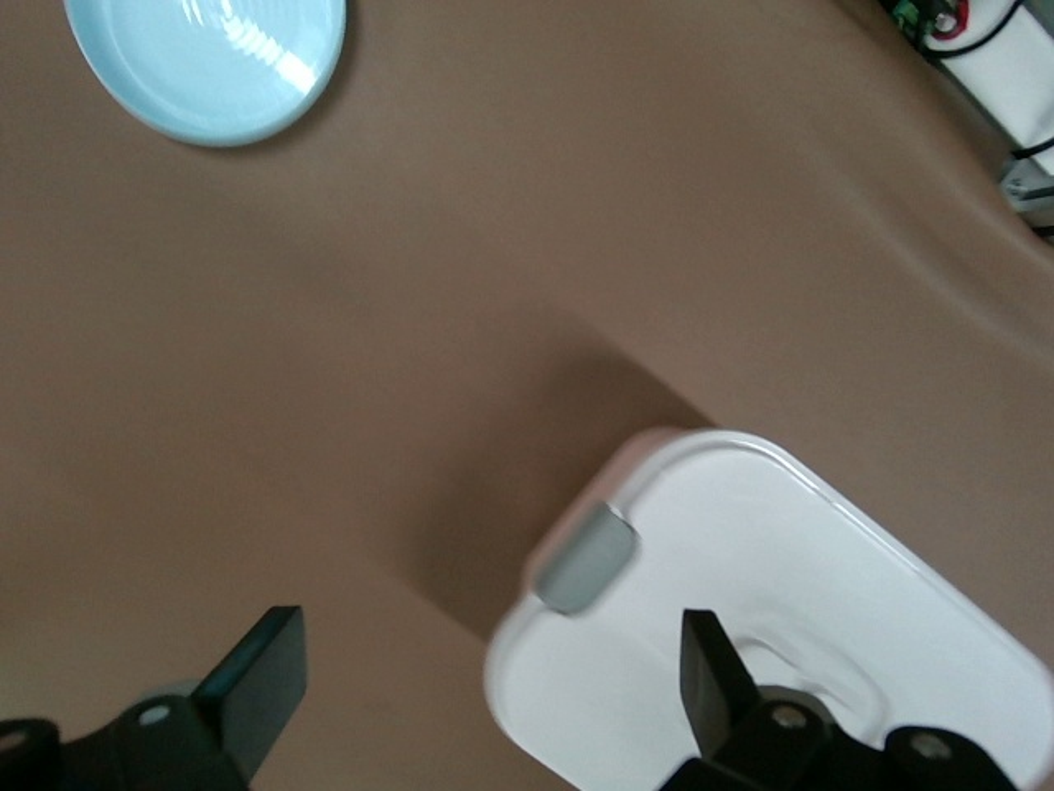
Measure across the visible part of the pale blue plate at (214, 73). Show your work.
Actual size ≈ 16.0 cm
Edges: (96, 73), (331, 73)
Size in pixels = 331 − 96 = 235 px
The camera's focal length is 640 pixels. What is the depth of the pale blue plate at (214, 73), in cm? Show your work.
Depth = focal length × actual size / size in pixels = 640 × 16.0 / 235 = 43.6 cm
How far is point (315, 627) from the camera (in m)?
0.52
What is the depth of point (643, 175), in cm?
47.2
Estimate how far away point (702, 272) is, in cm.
48.6
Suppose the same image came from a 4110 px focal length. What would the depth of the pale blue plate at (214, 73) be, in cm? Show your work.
Depth = focal length × actual size / size in pixels = 4110 × 16.0 / 235 = 279.8 cm
